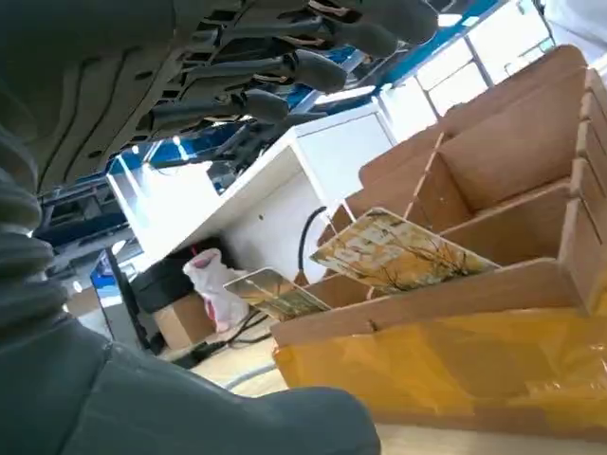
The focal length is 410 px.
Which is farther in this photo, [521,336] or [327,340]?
[327,340]

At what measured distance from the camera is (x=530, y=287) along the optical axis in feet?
0.434

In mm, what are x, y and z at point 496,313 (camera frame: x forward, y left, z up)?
(146, -72, -32)

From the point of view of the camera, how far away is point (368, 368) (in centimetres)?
21.8

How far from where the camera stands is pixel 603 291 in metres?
0.131

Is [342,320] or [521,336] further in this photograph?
[342,320]

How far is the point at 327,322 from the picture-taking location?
0.739 feet

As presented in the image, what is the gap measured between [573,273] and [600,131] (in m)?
0.093

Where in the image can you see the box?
[519, 170]

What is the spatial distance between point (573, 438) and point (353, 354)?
0.358 feet

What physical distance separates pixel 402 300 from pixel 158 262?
41.68 inches

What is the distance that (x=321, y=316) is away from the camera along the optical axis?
0.750 feet

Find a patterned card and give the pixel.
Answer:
(394, 252)

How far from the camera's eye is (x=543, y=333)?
0.135 m

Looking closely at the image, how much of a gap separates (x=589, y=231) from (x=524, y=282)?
0.109 ft

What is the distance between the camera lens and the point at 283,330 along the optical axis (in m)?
0.262

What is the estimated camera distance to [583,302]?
0.401 ft

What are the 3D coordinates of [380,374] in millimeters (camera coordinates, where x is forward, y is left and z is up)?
(213, -41, -78)
